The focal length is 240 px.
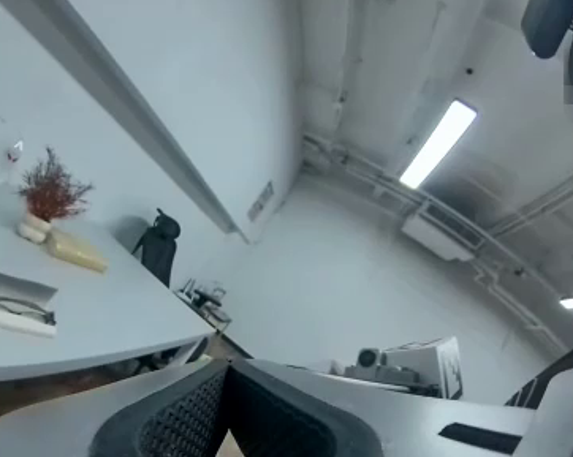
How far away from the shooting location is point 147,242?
1355mm

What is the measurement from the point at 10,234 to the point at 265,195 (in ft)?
9.516

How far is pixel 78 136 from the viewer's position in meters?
0.870

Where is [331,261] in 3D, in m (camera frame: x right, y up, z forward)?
(0.675, -0.486, 3.609)

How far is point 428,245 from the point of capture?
3474 mm

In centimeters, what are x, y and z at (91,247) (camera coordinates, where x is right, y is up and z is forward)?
(-70.6, -6.3, 68.3)

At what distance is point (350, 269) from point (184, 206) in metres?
2.561

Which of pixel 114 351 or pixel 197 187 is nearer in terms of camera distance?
pixel 114 351

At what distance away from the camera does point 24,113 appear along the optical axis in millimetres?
573

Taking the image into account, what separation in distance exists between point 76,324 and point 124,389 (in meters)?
0.513

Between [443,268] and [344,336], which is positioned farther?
[443,268]

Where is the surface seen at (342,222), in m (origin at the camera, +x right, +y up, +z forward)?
(0.875, 0.101, 3.820)

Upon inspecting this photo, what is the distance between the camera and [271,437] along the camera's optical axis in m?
0.070

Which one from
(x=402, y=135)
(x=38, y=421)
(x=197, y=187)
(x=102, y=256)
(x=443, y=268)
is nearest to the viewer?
(x=38, y=421)

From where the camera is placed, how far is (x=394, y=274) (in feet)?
11.688

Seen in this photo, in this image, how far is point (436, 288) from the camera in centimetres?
348.9

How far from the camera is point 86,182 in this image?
1.023m

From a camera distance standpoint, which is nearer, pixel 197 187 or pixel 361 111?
pixel 197 187

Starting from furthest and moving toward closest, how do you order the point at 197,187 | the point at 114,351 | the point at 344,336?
1. the point at 344,336
2. the point at 197,187
3. the point at 114,351

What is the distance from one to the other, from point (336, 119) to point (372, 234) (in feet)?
6.143

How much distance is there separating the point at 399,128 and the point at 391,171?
2.073 ft

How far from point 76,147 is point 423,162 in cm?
272.1

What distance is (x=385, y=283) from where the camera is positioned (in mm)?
3516
